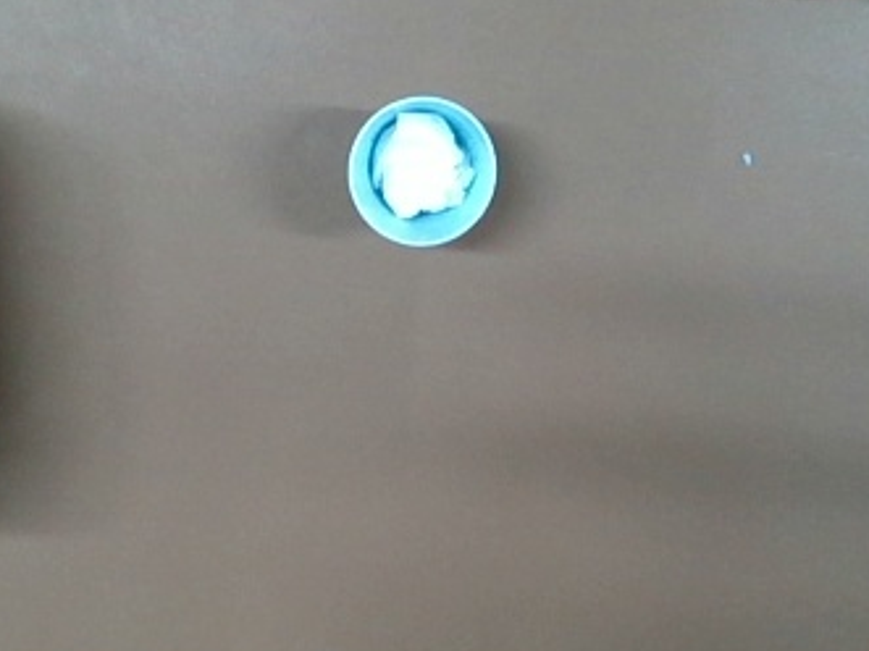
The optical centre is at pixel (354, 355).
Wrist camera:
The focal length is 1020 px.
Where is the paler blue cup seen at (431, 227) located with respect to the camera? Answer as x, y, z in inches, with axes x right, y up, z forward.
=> (1.7, 2.8, 22.6)
